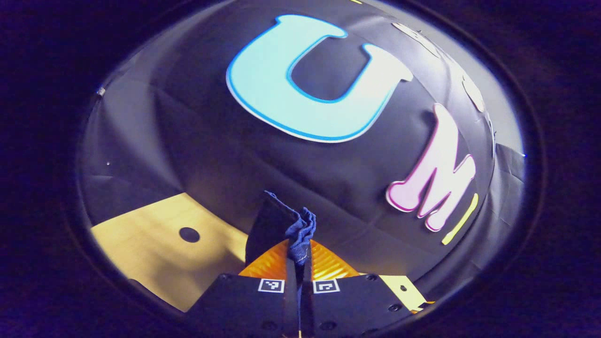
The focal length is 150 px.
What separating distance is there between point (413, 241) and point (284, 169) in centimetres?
44.5

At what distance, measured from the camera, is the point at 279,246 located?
0.11m

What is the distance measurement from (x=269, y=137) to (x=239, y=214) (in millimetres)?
229

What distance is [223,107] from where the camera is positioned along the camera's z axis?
0.715ft

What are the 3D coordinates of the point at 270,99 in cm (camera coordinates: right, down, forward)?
(-4.7, -13.0, 21.0)

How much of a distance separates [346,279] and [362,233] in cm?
27.9

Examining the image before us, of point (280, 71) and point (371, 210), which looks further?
point (371, 210)

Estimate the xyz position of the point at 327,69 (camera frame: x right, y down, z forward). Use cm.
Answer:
(4.8, -19.8, 19.7)

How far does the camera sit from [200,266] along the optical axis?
0.20 m

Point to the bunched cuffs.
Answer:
(301,230)

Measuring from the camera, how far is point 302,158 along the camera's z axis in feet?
0.80

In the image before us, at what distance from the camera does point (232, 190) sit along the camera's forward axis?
0.30m

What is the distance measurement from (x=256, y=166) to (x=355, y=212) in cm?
21.5

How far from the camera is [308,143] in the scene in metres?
0.23

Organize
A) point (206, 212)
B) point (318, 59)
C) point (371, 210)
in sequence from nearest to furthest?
1. point (318, 59)
2. point (371, 210)
3. point (206, 212)

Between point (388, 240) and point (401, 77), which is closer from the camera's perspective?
point (401, 77)

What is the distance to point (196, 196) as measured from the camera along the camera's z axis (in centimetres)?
35.0

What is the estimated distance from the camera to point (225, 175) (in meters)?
0.28
